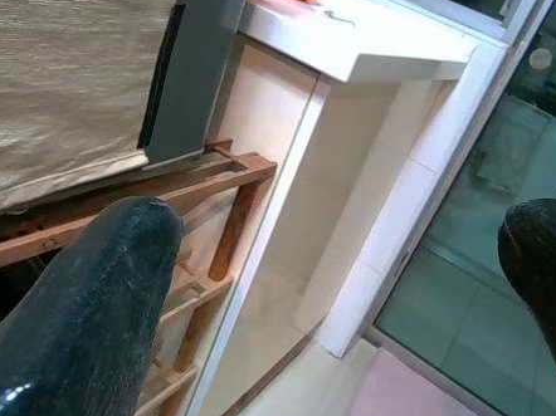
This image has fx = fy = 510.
Looking through the camera, point column 243, row 350 is about 843 mm away.
Looking through the camera, point column 463, row 185 is about 1148 mm away.
Looking through the camera, point column 318, row 238 is about 851 mm away.
Looking through the camera, point column 222, row 211 is about 656 mm away.
